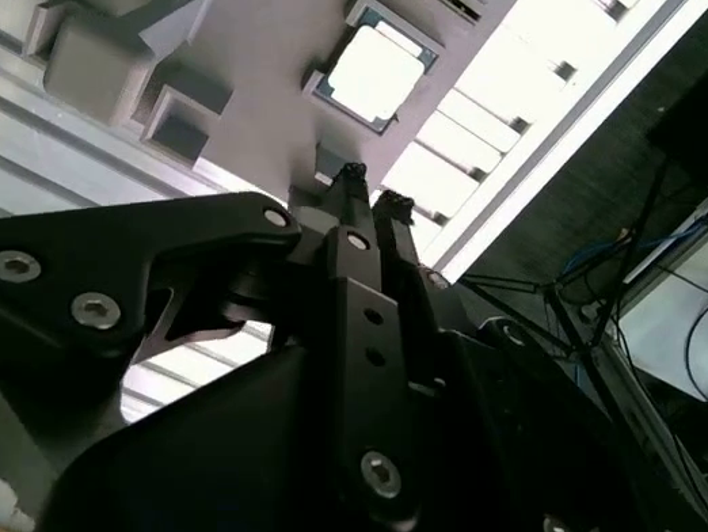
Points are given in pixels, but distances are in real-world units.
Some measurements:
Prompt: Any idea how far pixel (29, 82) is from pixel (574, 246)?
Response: approx 1.34 m

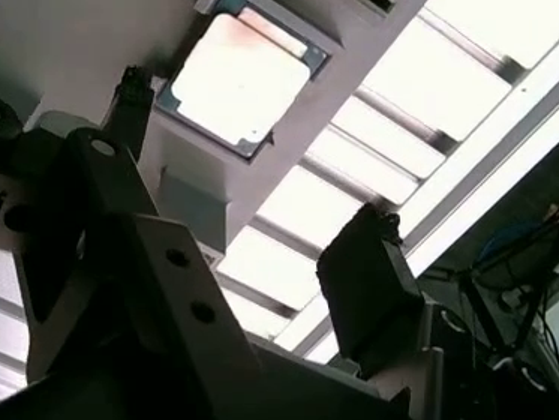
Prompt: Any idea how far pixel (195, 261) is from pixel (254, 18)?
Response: approx 0.15 m

